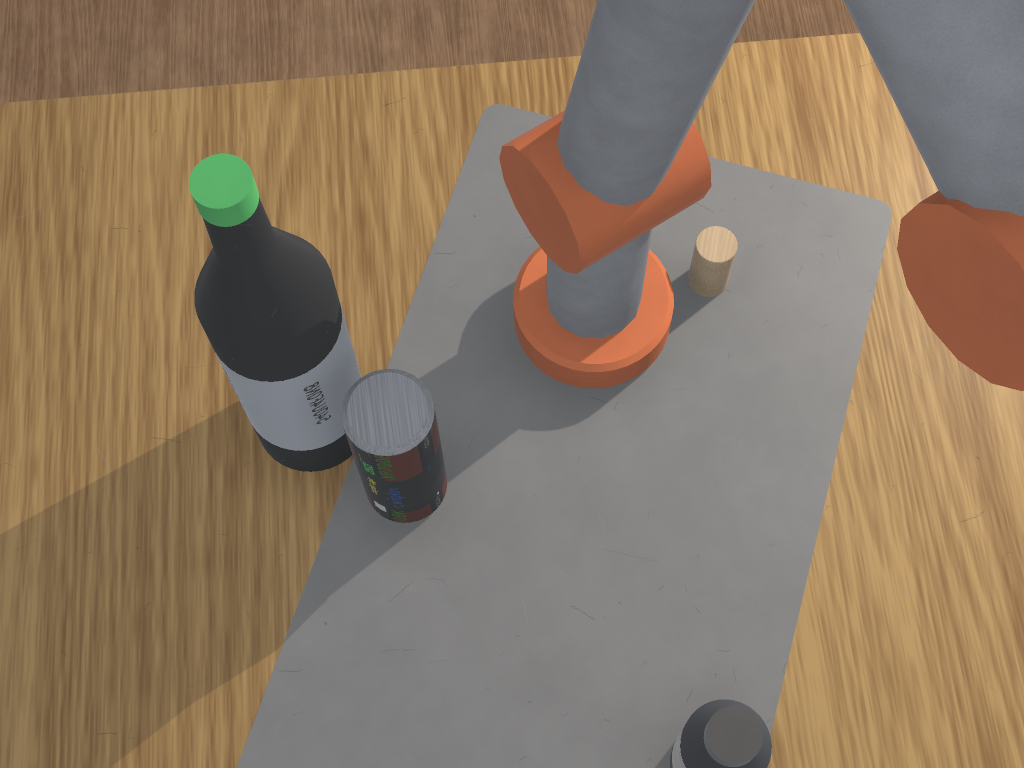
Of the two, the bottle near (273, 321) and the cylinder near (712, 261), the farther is the cylinder.
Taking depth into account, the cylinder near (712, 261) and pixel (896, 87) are 43.7 cm apart.
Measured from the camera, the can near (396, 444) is 78.4 cm away.
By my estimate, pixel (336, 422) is 86.5 cm from the camera.
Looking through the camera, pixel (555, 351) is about 91.3 cm away.
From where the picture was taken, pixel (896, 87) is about 48.3 cm away.
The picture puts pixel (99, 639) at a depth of 87.9 cm.
